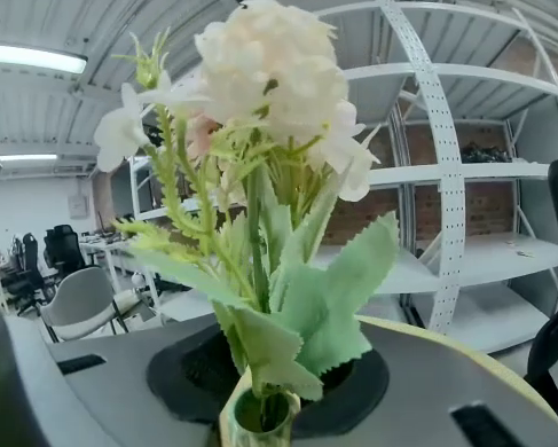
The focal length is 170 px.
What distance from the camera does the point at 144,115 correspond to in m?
1.04

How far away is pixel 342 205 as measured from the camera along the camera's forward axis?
123.2cm

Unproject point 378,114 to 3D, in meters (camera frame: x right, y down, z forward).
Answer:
(0.601, -0.657, 0.866)

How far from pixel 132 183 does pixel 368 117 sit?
183.6 centimetres

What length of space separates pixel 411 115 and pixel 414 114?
1.8cm

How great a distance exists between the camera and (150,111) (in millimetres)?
1028

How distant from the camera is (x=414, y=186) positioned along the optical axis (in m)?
1.01

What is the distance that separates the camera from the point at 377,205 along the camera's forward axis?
3.742 ft

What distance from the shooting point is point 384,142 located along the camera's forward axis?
1065 millimetres

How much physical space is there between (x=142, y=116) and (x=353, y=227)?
6.158ft

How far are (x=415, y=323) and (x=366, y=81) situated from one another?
4.382 ft

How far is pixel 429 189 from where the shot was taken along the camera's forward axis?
100.0 cm

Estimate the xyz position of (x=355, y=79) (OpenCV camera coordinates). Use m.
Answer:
(0.304, -0.562, 0.536)

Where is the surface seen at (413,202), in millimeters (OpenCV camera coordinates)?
(885, -142, 985)

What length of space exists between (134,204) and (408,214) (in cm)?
208.0

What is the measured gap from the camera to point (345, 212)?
4.033 feet

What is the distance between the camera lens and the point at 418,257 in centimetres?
96.5
